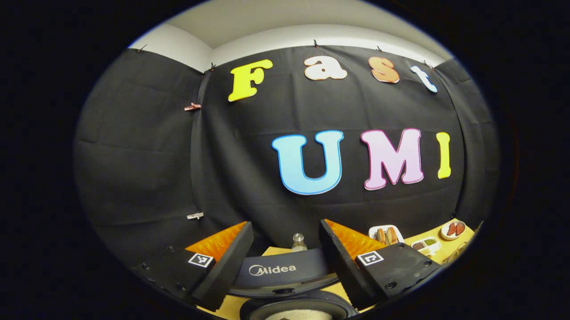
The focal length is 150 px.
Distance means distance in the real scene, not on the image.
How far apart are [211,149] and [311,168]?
553mm

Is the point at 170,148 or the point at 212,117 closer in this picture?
the point at 170,148

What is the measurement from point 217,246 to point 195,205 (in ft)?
2.475

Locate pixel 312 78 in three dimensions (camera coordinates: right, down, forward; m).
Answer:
(0.152, -0.510, 0.619)

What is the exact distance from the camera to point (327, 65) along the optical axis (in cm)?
59.5

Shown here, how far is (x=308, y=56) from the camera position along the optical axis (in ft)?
2.062

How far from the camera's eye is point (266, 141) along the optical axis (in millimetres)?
679

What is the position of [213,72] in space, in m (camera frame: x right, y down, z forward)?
(-0.567, -0.827, 0.815)

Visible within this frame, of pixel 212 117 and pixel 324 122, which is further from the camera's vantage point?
pixel 212 117

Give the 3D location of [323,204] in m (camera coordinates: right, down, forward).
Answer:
(0.175, 0.212, 0.597)

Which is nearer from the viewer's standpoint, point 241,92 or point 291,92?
point 291,92

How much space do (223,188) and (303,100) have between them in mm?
664

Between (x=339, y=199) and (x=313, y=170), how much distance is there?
0.634 feet

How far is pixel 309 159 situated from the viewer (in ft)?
2.050

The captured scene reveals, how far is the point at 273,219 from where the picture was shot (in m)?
0.639

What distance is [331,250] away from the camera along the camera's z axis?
9.6 centimetres

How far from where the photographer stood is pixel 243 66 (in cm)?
73.1

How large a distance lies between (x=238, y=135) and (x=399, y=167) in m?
0.830

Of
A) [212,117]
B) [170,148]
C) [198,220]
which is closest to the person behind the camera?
[170,148]

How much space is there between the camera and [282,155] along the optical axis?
65.6cm

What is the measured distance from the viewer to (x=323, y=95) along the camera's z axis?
2.001ft

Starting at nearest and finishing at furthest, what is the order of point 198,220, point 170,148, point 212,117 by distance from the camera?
point 170,148 → point 198,220 → point 212,117

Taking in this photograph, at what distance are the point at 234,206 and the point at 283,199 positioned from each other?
0.274 metres
